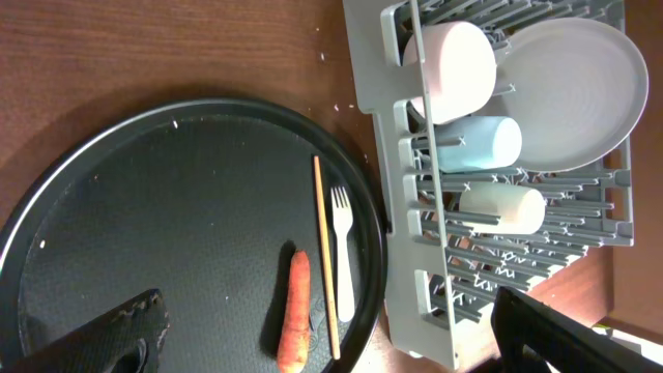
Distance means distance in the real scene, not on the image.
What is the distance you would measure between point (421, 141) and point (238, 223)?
0.684 feet

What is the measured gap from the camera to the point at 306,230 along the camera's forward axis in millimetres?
379

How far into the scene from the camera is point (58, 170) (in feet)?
0.82

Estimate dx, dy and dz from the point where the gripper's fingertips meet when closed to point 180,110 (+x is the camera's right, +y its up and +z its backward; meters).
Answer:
(-0.134, 0.102, -0.203)

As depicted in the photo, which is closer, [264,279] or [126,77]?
[126,77]

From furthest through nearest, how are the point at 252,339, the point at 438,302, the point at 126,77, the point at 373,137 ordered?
the point at 373,137 → the point at 438,302 → the point at 252,339 → the point at 126,77

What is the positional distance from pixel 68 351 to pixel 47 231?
266 mm

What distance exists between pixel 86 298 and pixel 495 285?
498mm

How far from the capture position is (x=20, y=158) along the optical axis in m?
0.26

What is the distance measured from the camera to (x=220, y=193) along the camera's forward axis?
33.0 centimetres

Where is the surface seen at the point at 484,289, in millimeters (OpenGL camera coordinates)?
(229, -154, -504)

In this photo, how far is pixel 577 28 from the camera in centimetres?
38.5

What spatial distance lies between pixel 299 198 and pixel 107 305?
0.659ft

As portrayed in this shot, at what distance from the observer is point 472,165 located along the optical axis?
41.0 centimetres

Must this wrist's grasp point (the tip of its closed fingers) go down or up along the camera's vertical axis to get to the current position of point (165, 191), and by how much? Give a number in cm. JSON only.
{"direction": "up", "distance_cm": 3.0}

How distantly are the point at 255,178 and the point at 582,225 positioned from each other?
1.982 ft

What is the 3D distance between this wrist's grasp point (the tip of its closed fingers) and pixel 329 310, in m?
0.32

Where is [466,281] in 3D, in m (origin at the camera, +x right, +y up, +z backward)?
(0.198, -0.139, -0.495)

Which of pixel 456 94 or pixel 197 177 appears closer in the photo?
pixel 197 177

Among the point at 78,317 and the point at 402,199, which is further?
the point at 402,199

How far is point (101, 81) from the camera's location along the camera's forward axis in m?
0.28

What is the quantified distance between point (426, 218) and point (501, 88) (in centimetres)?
19.8

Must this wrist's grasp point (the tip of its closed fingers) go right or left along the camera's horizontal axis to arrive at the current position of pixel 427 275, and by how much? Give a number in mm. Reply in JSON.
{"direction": "right", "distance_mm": 109}

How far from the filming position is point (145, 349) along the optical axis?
0.279 feet

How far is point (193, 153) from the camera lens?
0.32 m

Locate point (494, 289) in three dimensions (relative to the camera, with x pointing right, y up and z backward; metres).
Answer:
(0.237, -0.149, -0.488)

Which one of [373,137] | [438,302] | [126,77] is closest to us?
[126,77]
